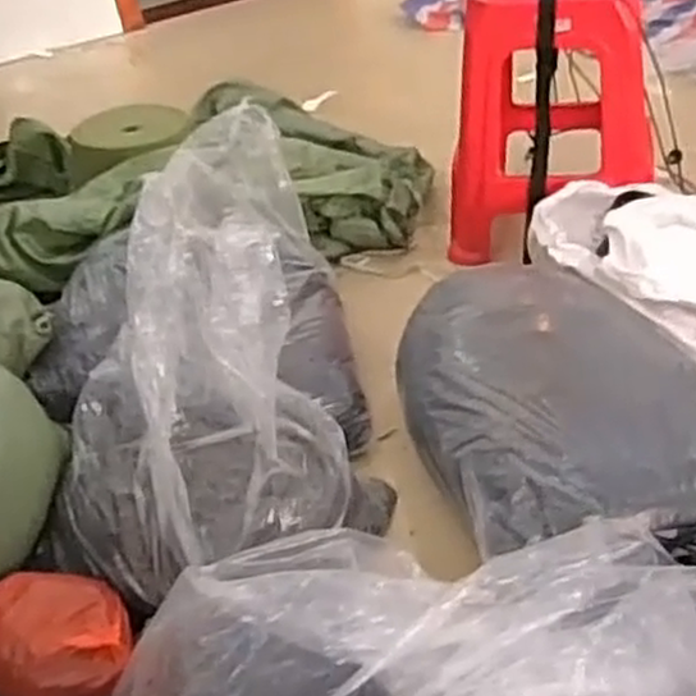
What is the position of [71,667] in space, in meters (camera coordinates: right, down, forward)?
(-0.311, 0.361, 1.061)

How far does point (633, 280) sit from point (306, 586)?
73.5cm

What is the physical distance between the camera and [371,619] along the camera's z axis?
988 mm

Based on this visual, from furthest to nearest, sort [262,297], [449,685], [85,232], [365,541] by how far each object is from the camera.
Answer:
[85,232] > [262,297] > [365,541] > [449,685]

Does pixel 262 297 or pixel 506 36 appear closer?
pixel 262 297

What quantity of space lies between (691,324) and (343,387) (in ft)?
1.80

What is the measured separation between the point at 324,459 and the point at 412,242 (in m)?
0.89

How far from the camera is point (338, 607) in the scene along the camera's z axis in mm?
994

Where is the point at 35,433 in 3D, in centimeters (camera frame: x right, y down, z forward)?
(-41.1, 11.5, 127.4)

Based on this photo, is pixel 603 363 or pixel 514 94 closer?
pixel 603 363

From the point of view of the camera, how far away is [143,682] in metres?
0.97

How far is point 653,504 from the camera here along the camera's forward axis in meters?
1.12

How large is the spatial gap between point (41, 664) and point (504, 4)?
1.33 m

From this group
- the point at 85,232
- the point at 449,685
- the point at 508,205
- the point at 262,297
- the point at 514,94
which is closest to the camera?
the point at 449,685

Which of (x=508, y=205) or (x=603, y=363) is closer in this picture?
(x=603, y=363)

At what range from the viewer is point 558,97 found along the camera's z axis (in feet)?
7.01

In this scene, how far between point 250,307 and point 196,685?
492mm

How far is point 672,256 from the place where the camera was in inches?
56.17

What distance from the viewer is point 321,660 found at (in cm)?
95.0

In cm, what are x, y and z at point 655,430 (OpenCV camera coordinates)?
(39.1, 10.5, 116.8)

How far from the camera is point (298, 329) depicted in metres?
1.60

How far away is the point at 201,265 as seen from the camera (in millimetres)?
1219

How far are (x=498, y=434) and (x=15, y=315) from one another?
693mm
